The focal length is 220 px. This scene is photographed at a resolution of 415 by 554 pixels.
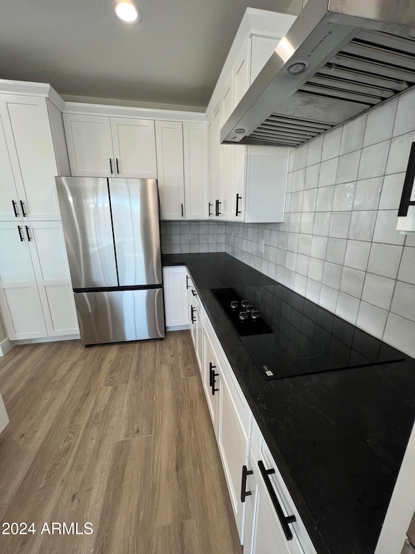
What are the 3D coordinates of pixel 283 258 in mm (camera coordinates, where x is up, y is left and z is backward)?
(142, -571, -1656)

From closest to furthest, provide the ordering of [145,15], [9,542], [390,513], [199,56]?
[390,513] < [9,542] < [145,15] < [199,56]

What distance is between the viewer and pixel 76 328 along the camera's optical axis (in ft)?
8.44

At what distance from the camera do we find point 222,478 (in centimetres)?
123

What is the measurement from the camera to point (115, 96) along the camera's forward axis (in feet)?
8.13

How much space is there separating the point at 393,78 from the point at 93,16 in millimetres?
1929

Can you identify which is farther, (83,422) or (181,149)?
(181,149)

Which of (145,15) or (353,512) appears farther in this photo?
(145,15)

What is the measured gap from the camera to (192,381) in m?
1.94

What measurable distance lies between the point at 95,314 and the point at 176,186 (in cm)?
172

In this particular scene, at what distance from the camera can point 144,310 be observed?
249 centimetres

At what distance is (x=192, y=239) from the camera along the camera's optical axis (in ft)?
9.84

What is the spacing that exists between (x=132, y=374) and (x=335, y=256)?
1.93m

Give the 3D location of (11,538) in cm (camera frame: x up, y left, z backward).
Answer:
(-120, 90, -101)

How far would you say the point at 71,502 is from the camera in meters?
1.12

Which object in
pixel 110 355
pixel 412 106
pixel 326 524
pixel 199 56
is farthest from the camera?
pixel 110 355

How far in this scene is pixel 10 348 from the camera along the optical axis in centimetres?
246

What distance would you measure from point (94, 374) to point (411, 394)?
2.25 metres

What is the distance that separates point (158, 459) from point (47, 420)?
901 millimetres

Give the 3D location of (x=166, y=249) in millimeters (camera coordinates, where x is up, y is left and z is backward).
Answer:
(368, 556, -2961)

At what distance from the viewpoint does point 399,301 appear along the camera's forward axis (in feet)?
2.84

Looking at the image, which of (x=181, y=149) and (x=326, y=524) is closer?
(x=326, y=524)

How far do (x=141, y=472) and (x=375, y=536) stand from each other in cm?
131
